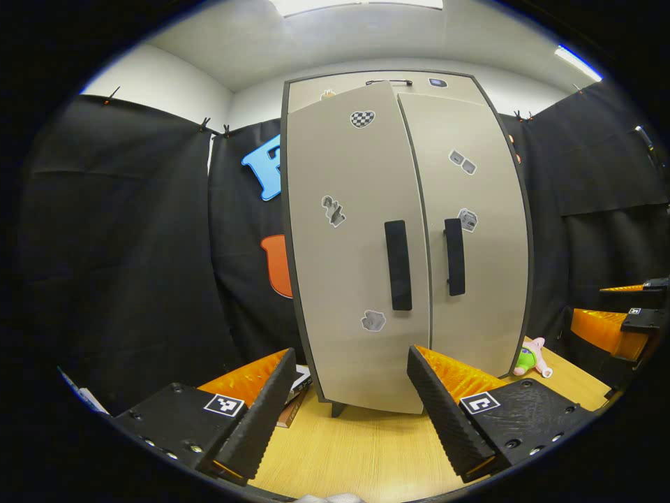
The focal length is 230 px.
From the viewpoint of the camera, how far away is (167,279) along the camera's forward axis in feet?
2.120

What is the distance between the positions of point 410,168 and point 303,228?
8.45 inches

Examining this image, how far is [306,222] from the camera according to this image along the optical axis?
0.387 meters

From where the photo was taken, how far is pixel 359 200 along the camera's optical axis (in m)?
0.340

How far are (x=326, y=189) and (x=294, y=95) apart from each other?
317 mm

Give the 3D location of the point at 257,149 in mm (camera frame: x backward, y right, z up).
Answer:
(-877, -365, 520)

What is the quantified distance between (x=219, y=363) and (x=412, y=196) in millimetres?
1022

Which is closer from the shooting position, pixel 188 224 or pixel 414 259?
pixel 414 259

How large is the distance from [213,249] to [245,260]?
0.161 meters

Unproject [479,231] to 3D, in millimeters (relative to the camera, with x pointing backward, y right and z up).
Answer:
(-320, 242, 40)

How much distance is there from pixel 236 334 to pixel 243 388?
3.315 feet

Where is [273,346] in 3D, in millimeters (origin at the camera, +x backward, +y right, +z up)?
(-946, -300, -508)

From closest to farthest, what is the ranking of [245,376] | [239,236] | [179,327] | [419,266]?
1. [245,376]
2. [419,266]
3. [179,327]
4. [239,236]

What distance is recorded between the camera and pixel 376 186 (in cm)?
32.6

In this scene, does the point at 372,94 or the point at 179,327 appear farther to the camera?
the point at 179,327

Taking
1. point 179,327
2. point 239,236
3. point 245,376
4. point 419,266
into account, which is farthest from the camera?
point 239,236

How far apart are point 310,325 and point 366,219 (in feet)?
0.812

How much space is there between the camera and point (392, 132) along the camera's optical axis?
1.003 ft

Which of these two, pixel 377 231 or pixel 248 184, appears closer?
pixel 377 231

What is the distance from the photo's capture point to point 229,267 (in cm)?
90.4

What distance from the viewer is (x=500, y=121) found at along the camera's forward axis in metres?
0.312

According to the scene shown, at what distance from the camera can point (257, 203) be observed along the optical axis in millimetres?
924

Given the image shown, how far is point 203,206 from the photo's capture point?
2.688ft
